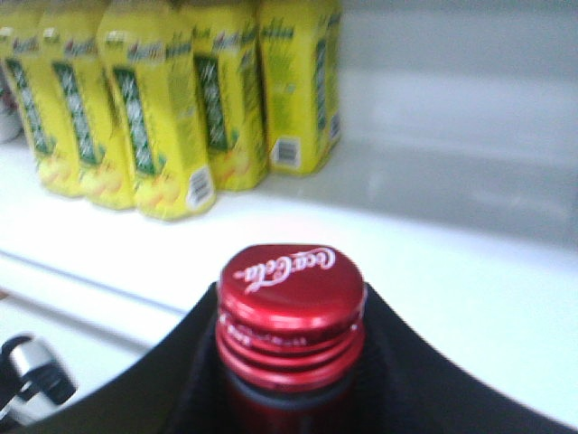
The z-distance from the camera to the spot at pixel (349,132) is 55.5 centimetres.
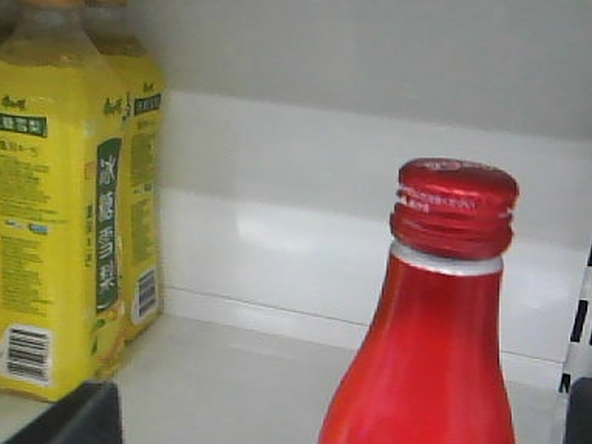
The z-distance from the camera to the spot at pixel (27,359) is 40.1 centimetres.
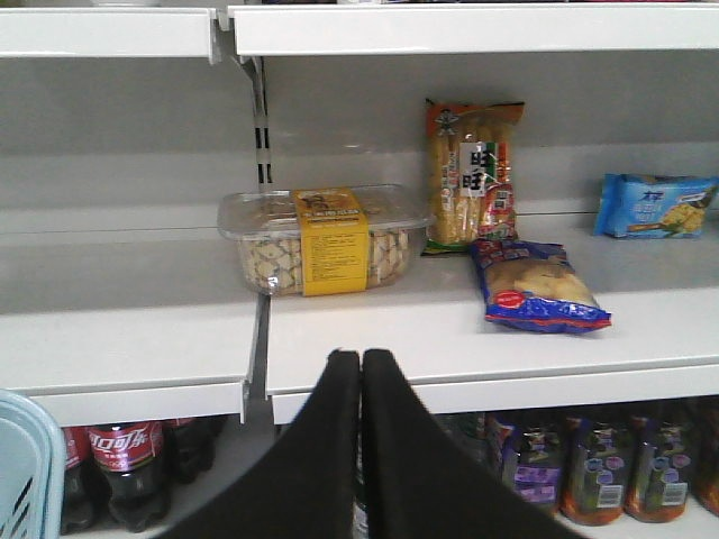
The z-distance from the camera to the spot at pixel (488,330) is 55.4 centimetres.
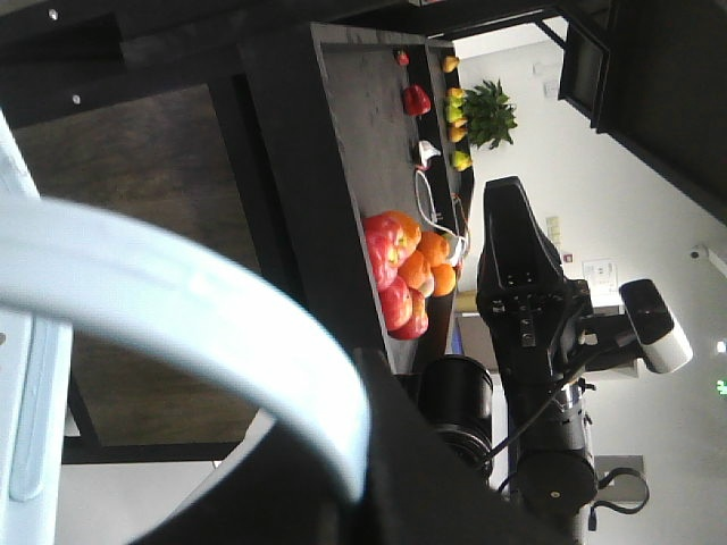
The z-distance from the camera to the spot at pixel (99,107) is 81.6 centimetres.
